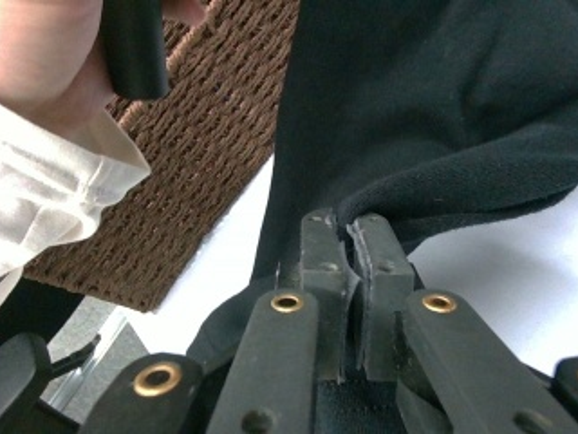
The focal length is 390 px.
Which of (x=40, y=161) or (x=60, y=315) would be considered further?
(x=60, y=315)

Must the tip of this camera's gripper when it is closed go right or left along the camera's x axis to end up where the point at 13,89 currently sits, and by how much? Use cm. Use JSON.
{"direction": "left", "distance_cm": 11.2}

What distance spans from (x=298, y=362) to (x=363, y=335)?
3.0 cm

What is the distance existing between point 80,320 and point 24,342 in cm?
122.2

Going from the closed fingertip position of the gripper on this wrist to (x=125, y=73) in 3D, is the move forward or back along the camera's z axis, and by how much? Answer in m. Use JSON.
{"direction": "forward", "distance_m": 0.055}

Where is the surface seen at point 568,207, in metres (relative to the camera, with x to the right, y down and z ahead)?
(0.152, -0.005, 0.205)

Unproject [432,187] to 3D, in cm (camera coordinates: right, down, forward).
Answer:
(4.5, -0.9, 11.9)

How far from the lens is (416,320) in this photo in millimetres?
67

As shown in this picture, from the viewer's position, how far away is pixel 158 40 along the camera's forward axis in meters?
0.164

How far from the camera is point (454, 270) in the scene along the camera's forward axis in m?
0.225

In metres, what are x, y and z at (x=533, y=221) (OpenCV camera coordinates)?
(0.137, 0.003, 0.212)

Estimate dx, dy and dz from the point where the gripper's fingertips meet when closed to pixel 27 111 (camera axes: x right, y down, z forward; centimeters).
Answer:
(-11.4, -4.7, 4.2)

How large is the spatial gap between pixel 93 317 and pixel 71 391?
0.807ft

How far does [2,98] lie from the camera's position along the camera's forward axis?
0.144 metres

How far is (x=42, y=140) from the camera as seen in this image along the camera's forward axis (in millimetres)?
153

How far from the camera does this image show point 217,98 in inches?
12.20

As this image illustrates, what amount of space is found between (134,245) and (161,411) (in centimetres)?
28.6

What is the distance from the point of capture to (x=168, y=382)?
5.7cm

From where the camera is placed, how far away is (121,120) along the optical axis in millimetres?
278

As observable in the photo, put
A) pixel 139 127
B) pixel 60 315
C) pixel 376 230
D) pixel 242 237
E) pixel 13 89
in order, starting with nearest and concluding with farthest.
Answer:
pixel 376 230 < pixel 13 89 < pixel 139 127 < pixel 242 237 < pixel 60 315

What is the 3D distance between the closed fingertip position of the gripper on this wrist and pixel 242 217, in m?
0.241

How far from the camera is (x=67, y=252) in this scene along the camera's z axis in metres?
0.288

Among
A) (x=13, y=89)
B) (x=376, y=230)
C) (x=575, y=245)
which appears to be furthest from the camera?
(x=575, y=245)

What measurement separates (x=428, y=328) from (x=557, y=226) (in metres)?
0.186

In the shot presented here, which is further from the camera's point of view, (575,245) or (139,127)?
(139,127)

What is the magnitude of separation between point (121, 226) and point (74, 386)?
4.268 feet

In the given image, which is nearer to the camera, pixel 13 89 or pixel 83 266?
pixel 13 89
